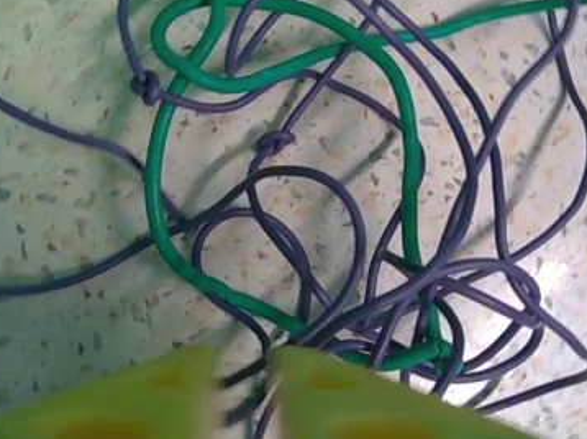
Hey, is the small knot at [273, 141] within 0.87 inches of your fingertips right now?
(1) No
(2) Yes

(1)

